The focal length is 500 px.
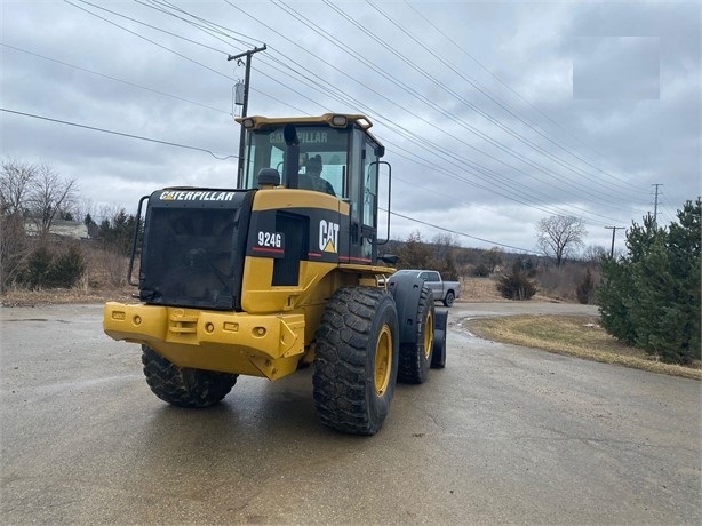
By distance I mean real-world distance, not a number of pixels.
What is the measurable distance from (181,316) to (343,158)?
2.33m

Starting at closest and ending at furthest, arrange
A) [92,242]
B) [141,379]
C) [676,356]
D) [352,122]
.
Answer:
[352,122]
[141,379]
[676,356]
[92,242]

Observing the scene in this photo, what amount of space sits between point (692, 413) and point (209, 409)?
5778mm

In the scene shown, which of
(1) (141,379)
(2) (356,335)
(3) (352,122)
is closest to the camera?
(2) (356,335)

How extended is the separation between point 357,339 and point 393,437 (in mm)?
1094

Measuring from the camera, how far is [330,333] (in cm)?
416

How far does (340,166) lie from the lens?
5148 mm

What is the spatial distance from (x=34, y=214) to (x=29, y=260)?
1048 centimetres

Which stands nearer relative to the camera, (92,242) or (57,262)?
(57,262)

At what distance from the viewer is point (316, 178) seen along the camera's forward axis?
512 centimetres

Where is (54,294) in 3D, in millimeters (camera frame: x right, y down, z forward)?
(-10181, 1079, 17219)

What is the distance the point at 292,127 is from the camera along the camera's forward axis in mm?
4715

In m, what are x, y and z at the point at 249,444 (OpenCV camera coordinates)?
(-0.86, 1.53, 4.24)

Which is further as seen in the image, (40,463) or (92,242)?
(92,242)

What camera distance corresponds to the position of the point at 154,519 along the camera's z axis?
9.78ft

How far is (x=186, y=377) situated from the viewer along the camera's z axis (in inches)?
190

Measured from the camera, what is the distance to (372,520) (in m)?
3.09

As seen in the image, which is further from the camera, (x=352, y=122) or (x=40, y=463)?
(x=352, y=122)

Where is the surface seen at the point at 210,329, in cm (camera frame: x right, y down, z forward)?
(-99, 48, 356)

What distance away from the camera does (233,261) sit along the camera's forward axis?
3.83m

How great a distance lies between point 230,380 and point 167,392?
68 cm

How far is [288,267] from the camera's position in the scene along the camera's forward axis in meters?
4.19

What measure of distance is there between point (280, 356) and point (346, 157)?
237cm
